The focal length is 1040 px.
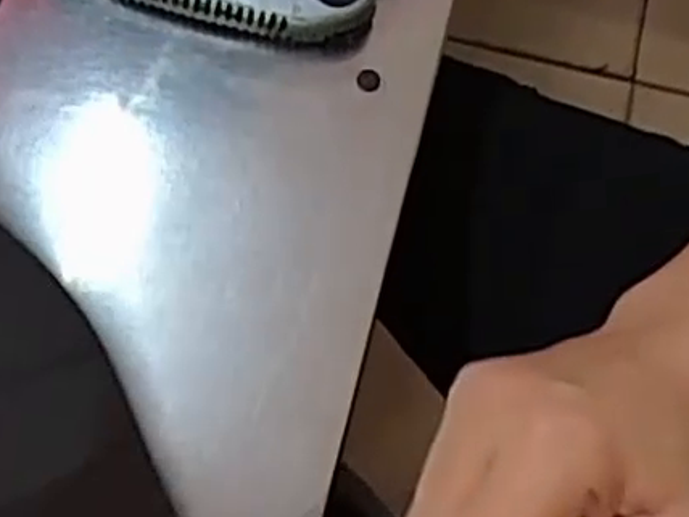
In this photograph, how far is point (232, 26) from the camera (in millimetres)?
452

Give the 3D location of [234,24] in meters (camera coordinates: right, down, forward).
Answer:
(-0.048, -0.102, 0.451)

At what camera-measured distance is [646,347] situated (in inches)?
12.05

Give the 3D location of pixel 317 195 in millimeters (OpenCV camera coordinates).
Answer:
(-11, -27, 439)

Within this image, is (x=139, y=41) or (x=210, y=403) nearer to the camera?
(x=210, y=403)

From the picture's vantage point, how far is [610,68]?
1.457m

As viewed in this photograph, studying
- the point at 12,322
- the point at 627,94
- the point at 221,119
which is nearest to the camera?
the point at 12,322

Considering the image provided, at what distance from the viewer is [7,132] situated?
1.421 feet

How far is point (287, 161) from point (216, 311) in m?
0.076

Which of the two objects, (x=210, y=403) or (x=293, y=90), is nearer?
(x=210, y=403)

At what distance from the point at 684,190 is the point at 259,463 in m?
0.284

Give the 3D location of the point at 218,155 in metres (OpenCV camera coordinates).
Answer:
(-0.053, -0.044, 0.437)

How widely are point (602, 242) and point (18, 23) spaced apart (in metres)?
0.321

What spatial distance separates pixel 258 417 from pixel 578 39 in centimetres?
119.7

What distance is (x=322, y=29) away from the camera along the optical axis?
0.450 metres

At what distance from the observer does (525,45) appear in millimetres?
1438

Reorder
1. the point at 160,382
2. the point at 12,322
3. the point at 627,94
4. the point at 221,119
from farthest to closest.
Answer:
the point at 627,94 → the point at 221,119 → the point at 160,382 → the point at 12,322

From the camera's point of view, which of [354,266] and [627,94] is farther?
[627,94]

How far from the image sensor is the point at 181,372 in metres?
0.401

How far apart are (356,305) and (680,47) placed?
1.236 metres

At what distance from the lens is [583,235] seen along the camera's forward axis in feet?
1.860

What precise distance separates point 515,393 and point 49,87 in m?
0.263

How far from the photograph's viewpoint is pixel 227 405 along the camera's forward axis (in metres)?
0.400
